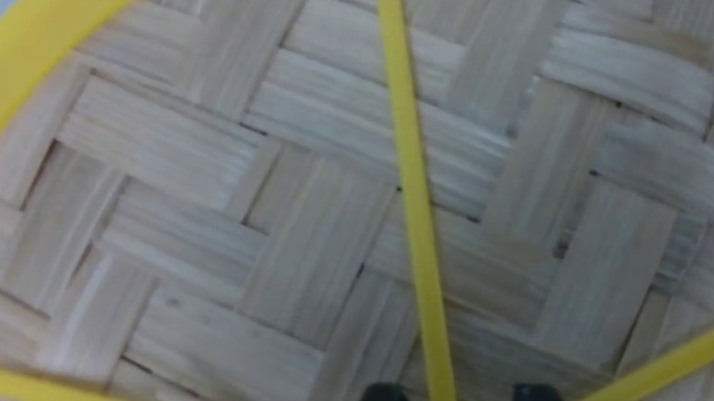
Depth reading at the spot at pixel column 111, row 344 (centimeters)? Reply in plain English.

Roughly 13.1cm.

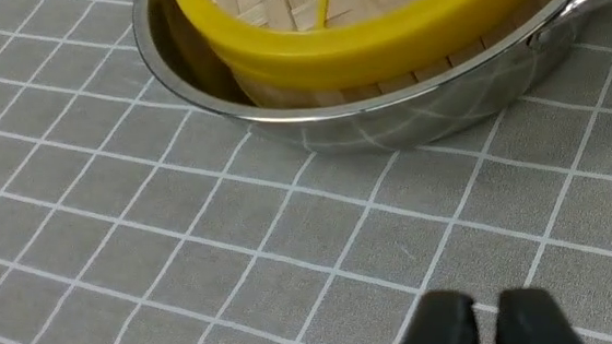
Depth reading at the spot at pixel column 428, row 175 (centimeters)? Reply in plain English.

Roughly 51.0cm.

